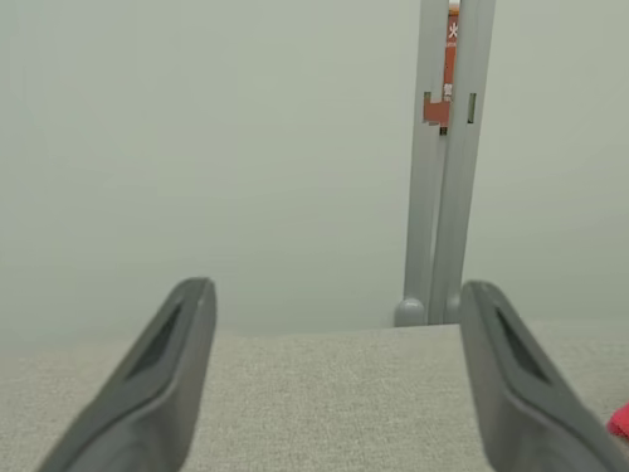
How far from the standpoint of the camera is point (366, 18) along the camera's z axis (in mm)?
665

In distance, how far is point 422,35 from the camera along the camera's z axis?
0.678 m

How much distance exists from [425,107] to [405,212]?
0.411 ft

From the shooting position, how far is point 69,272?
2.388 feet

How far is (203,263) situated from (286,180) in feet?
0.465

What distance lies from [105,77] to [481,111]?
418mm

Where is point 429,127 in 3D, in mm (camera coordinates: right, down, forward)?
(134, -125, 714)

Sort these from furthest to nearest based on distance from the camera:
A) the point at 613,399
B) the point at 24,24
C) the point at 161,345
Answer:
the point at 24,24 → the point at 613,399 → the point at 161,345

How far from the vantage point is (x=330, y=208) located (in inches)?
28.95

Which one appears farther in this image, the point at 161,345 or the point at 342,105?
the point at 342,105

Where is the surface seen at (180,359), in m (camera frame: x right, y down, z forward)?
(-0.019, 0.017, 0.085)

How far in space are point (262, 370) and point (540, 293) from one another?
516mm

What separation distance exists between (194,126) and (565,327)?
1.425ft

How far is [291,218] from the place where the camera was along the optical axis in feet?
2.410

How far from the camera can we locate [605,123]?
0.732 meters

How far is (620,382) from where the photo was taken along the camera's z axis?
395 millimetres

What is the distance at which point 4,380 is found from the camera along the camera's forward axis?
0.418 m

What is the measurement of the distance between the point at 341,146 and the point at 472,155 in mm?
157

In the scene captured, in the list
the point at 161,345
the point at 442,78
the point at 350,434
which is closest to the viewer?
the point at 161,345

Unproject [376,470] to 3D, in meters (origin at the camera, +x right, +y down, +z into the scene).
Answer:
(0.033, 0.125, 0.320)

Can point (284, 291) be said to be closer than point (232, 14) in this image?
No

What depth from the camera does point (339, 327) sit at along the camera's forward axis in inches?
31.14

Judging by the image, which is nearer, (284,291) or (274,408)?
(274,408)
